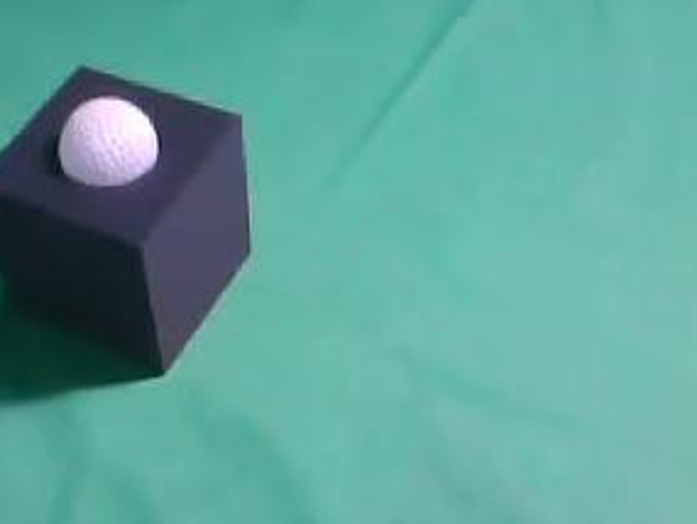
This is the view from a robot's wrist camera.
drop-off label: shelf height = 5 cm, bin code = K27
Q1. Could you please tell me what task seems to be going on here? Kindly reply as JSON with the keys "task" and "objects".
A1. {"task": "picking up or placing a white ball on top of a dark block", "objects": ["white ball", "dark block"]}

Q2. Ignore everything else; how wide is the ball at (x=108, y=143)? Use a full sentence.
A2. The ball at (x=108, y=143) is roughly 1.5 in across.

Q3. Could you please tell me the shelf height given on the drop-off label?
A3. 5 cm

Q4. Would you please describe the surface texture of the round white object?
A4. Bumpy and dimpled

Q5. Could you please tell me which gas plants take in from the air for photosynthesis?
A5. Carbon dioxide

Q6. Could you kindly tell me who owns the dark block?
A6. I can't tell from the photo.

